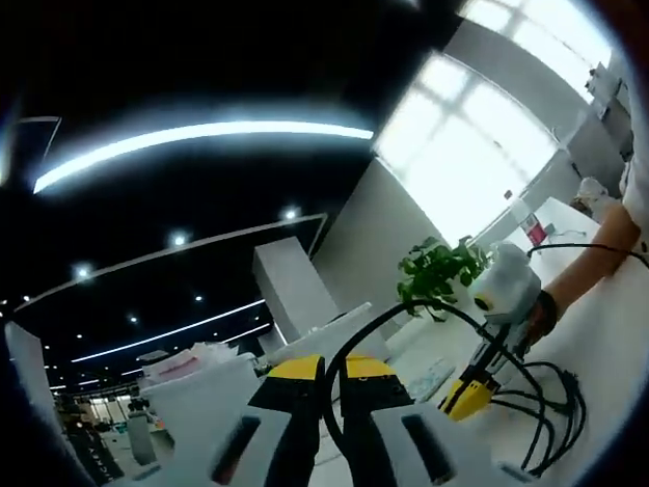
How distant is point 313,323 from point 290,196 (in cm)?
186.0

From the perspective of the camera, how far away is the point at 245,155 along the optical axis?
7.483 feet

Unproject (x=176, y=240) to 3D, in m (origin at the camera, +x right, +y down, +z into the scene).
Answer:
(-1.991, -0.052, 2.445)

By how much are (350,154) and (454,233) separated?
6.041ft

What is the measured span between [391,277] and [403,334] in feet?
7.299

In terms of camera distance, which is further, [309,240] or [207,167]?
[309,240]

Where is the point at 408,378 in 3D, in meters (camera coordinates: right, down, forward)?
(0.207, 0.336, 0.441)

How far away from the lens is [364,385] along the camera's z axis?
71 millimetres

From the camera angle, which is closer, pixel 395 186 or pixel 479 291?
pixel 479 291

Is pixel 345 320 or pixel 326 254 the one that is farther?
pixel 326 254

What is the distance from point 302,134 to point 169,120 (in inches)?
61.69

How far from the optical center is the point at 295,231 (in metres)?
3.966

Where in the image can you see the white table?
(616, 327)

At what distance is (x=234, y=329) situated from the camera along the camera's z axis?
17.447 ft

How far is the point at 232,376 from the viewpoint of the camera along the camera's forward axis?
0.529m

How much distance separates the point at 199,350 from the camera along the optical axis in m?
0.532

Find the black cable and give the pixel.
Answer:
(386, 316)

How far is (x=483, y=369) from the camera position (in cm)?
16.2

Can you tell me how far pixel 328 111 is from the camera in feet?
7.532

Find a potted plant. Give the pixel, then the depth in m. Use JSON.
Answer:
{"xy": [440, 268], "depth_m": 0.768}
